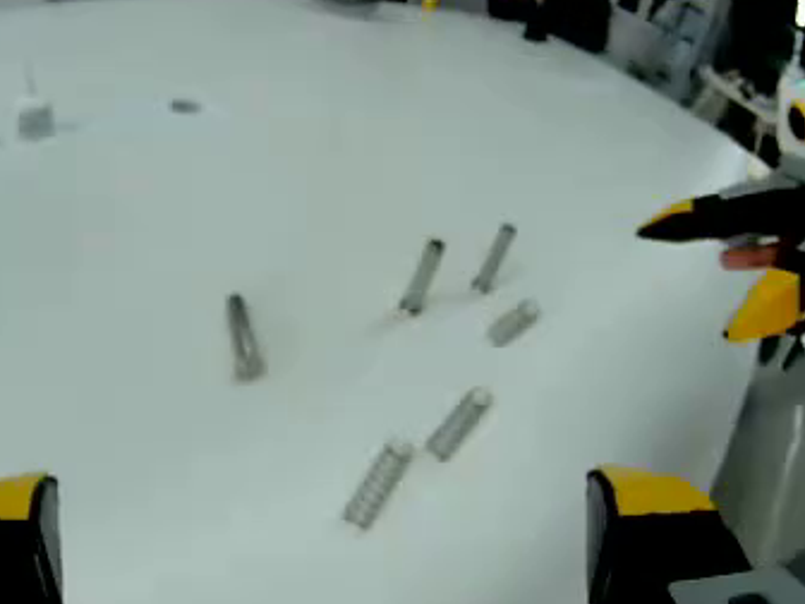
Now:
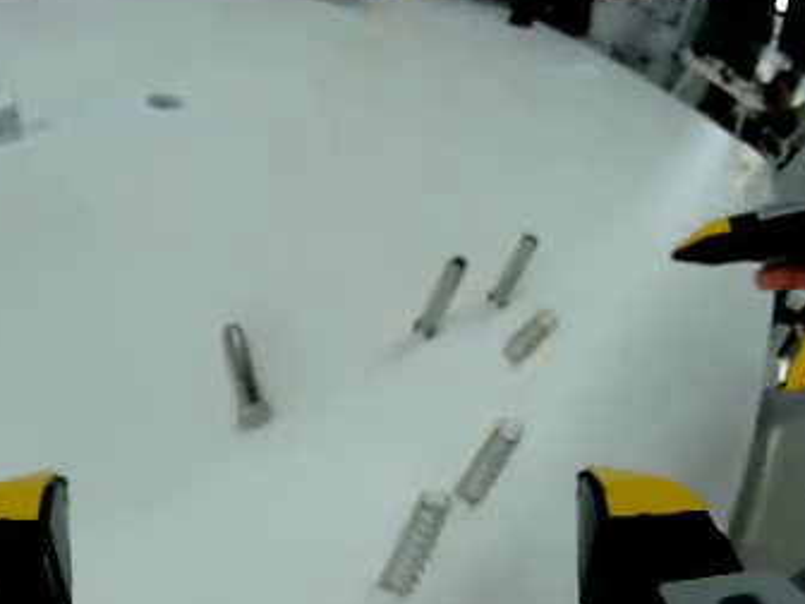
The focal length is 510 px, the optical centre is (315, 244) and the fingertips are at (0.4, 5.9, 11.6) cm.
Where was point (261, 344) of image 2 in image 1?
[259, 313]
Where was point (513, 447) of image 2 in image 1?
[483, 411]
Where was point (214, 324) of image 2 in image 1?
[217, 296]
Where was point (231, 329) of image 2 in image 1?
[233, 299]
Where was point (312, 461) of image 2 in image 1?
[296, 412]
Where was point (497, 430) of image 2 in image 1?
[468, 396]
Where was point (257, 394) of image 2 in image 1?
[253, 354]
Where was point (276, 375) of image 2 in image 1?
[271, 339]
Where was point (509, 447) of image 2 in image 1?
[478, 411]
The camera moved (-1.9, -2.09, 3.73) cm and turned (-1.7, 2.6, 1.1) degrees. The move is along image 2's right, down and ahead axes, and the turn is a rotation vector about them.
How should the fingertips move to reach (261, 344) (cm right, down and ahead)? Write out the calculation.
Same point in image 1: (259, 313)
Lens distortion: small
Without the rotation = (259, 313) rotated by (1.7, -2.6, -1.1) degrees = (237, 299)
Shift in y = 299 - 344 = -45 px
Pixels from centre = 299 - 244 = 55 px
Depth = (focal length * move down - pixels from centre * move ahead) / shift = (510 * (-2.09) - 55 * 3.73) / (-45) = (-1065.9 - 205.15) / (-45) = -1271.05 / (-45) = 28.2 cm
Right of the camera = (x - centre x) * depth / focal length = (261 - 315) * 28.2 / 510 = -3.0 cm
Down from the camera = (y - centre y) * depth / focal length = (344 - 244) * 28.2 / 510 = 5.5 cm
Offset = (right, down, depth) - fingertips = (-3.0, 5.5, 28.2) - (0.4, 5.9, 11.6) = (-3.4, -0.4, 16.6) cm
Between the fingers? no
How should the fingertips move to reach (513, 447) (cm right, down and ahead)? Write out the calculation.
Same point in image 1: (483, 411)
Lens distortion: too large to triangulate
Depth ≈ 24.4 cm
Right of the camera ≈ 10.7 cm
Down from the camera ≈ 10.9 cm
Offset = (right, down, depth) - fingertips = (10.7, 10.9, 24.4) - (0.4, 5.9, 11.6) = (10.3, 5.0, 12.8) cm
Between the fingers? no
